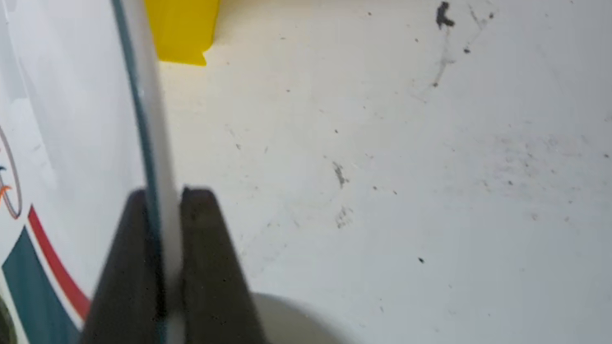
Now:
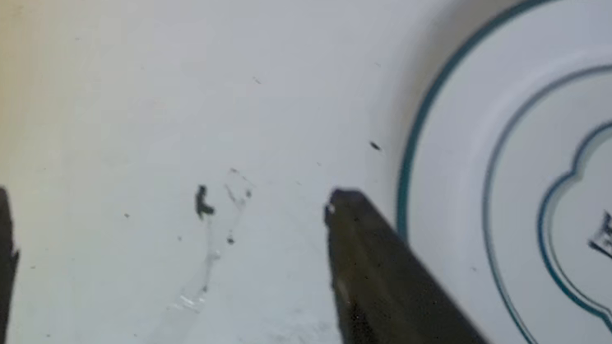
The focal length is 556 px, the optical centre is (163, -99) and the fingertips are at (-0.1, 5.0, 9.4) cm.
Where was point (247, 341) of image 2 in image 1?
[470, 135]
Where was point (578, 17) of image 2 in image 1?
out of view
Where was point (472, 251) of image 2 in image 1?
out of view
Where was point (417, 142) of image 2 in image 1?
out of view
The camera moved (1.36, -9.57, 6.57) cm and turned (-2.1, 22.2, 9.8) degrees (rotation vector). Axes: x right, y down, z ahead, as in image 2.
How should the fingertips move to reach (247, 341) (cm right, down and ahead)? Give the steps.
Match in image 1: (470, 135)
Lens distortion: small
With the camera's turn undone = (470, 135) rotated by (2.1, -22.2, -9.8) degrees = (255, 53)
Shift in y = 53 - 341 = -288 px
Pixels from centre = 53 - (-99) = 152 px
Depth = (focal length · move down - pixels from centre · move ahead) / shift = (556 · (-9.57) - 152 · 6.57) / (-288) = (-5320.92 - 998.64) / (-288) = -6319.56 / (-288) = 21.9 cm
Right of the camera ≈ 3.3 cm
Down from the camera ≈ 16.3 cm
From the fingertips = (right, down, depth) - fingertips = (3.3, 16.3, 21.9) - (-0.1, 5.0, 9.4) = (3.4, 11.3, 12.5) cm
Between the fingers? no
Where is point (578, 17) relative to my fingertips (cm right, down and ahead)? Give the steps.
Match in image 1: out of view, so can't triangulate
Estimated depth ≈ 22.4 cm
Right of the camera ≈ 16.8 cm
Down from the camera ≈ 4.4 cm
From the fingertips = (right, down, depth) - fingertips = (16.8, 4.4, 22.4) - (-0.1, 5.0, 9.4) = (16.9, -0.6, 13.0) cm
Between the fingers? no
